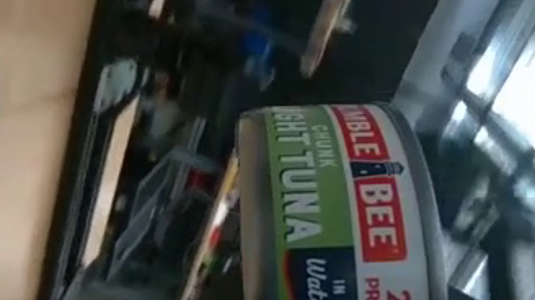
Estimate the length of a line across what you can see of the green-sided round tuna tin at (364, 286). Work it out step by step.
True size ≈ 3.4 cm
Edges: (243, 294), (444, 282)
Size in pixels = sqrt((444 - 243)^2 + (294 - 282)^2) = 201 px
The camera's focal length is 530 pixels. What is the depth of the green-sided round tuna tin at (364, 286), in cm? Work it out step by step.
Depth = focal length * true size / size in pixels = 530 * 3.4 / 201 = 9.0 cm
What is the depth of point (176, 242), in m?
3.572
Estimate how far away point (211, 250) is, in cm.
363.4
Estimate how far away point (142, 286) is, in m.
3.598
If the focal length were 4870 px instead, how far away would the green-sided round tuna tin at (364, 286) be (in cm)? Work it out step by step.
Depth = focal length * true size / size in pixels = 4870 * 3.4 / 201 = 82.4 cm
